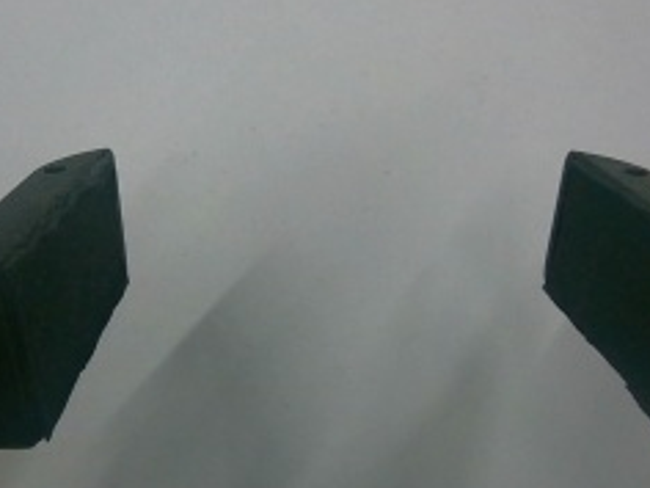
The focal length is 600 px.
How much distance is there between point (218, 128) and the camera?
14.3 centimetres

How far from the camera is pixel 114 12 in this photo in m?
0.159

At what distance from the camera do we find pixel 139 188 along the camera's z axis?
0.134m

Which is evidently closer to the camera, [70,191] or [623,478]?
[70,191]

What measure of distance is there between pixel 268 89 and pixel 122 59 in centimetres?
4.0

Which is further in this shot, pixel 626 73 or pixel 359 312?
pixel 626 73

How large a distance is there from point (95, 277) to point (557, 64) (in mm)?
127

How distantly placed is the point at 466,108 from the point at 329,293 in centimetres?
6.0

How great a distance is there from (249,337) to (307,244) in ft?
0.079

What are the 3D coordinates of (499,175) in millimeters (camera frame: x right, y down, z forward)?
(40, -16, 140)

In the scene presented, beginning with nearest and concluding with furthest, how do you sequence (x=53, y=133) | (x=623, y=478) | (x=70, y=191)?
(x=70, y=191), (x=623, y=478), (x=53, y=133)

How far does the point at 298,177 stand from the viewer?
137mm

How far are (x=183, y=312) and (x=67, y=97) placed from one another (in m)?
0.066

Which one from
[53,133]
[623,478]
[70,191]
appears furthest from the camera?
[53,133]

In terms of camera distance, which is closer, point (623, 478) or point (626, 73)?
point (623, 478)

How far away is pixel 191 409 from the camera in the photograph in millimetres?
113

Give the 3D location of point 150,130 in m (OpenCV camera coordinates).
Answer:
(-0.042, -0.027, 0.141)

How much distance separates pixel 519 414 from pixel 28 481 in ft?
0.298

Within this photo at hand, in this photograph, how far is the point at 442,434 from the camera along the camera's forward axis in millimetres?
114

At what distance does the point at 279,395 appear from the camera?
11.5 centimetres

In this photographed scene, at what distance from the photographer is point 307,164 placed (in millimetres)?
139

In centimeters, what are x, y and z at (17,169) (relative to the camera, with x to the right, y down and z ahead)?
(-7.2, -1.7, 13.5)

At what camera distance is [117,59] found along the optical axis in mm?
151
